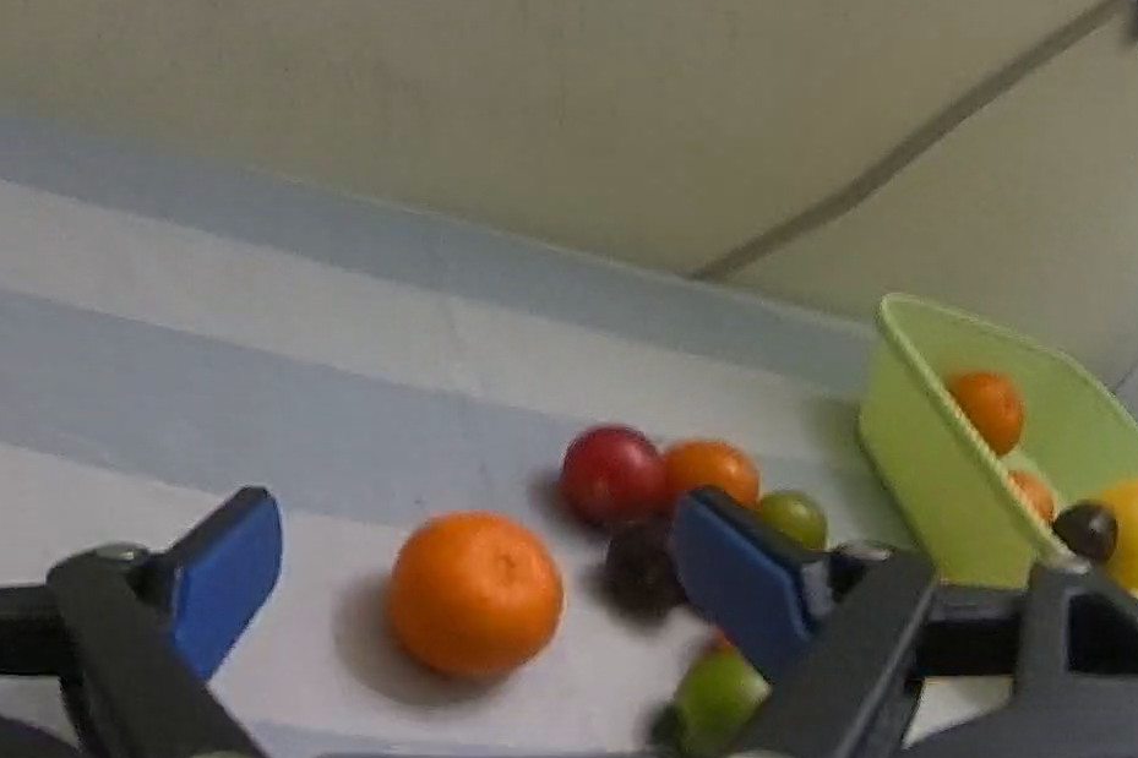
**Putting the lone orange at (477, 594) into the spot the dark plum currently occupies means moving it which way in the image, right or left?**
Right.

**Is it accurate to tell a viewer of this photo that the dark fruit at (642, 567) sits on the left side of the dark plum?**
Yes.

